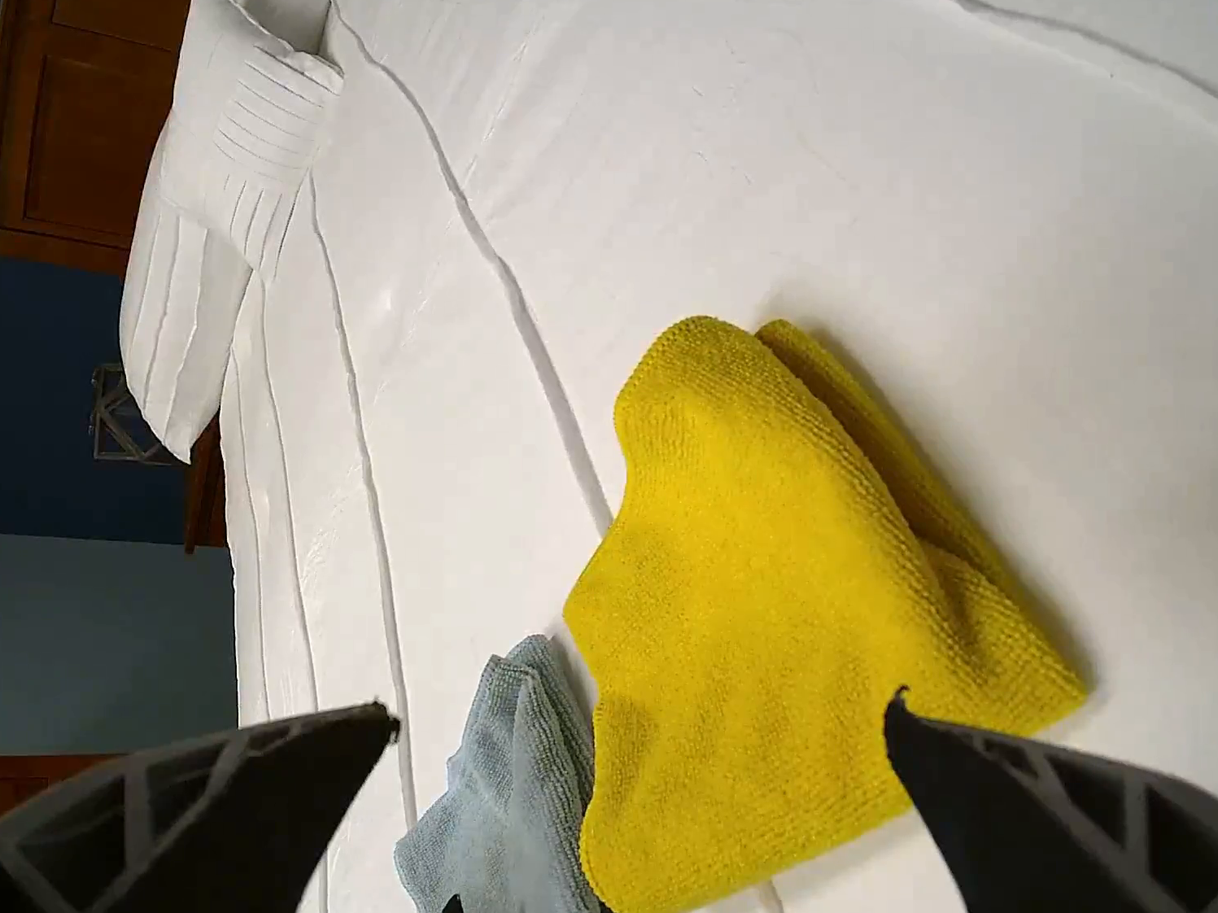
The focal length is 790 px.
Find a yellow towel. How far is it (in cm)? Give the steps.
Pixel: (787, 570)
Endpoints: (615, 412), (863, 831)
Span in pixels = √((863 − 615)² + (831 − 412)²) = 487 px
Physical span ≈ 13.0 cm
Distance = focal length × physical span ÷ span in pixels = 790 × 13.0 ÷ 487 = 21.1 cm
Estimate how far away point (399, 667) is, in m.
0.518
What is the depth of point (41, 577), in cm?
237.1
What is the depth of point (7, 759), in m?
1.557
